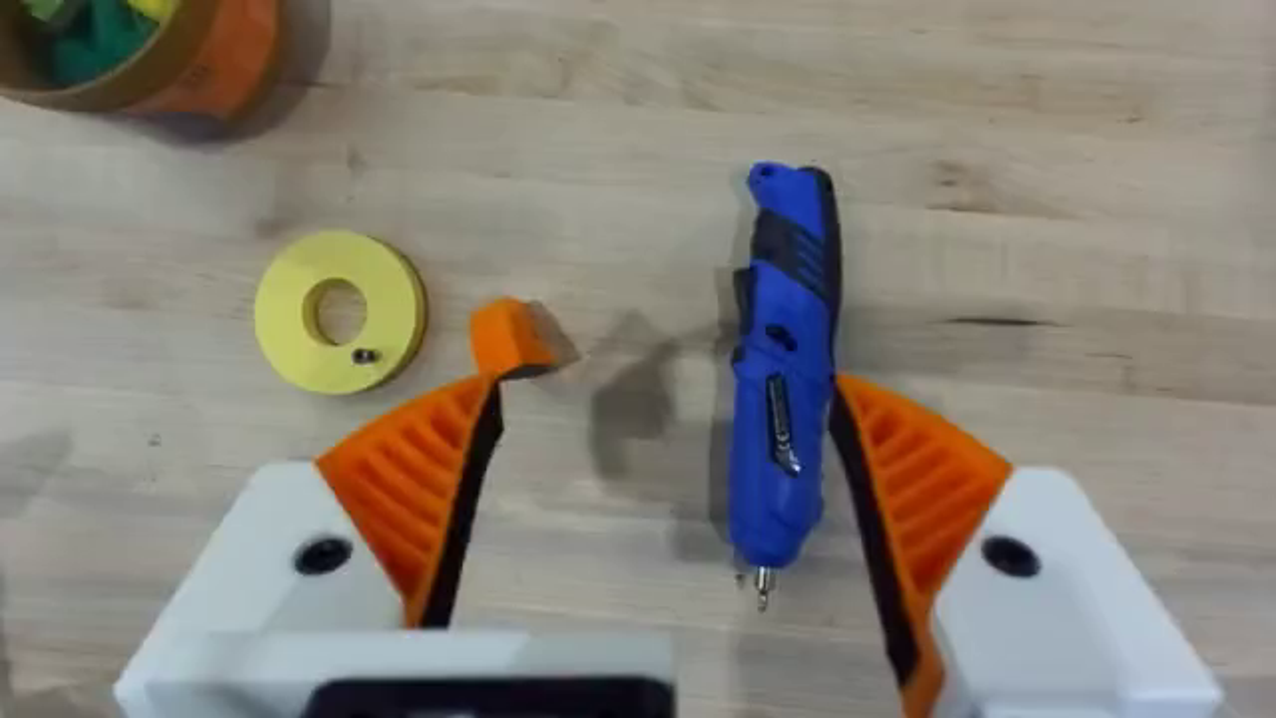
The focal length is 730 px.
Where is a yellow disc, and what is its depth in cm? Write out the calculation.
Location: (329, 258)
Edge pixels: (256, 313), (425, 313)
Span in the image = 425 - 256 = 169 px
Actual span ≈ 9.3 cm
Depth = focal length × actual span / span in the image = 730 × 9.3 / 169 = 40.2 cm
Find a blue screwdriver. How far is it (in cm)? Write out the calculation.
Location: (790, 278)
Edge pixels: (780, 567), (790, 169)
Span in the image = √((790 - 780)² + (567 - 169)²) = 398 px
Actual span ≈ 20.1 cm
Depth = focal length × actual span / span in the image = 730 × 20.1 / 398 = 36.9 cm
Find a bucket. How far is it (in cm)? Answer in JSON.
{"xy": [192, 80], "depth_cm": 34.8}
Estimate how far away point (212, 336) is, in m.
0.413
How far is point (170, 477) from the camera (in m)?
0.413
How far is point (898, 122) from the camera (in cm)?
40.0
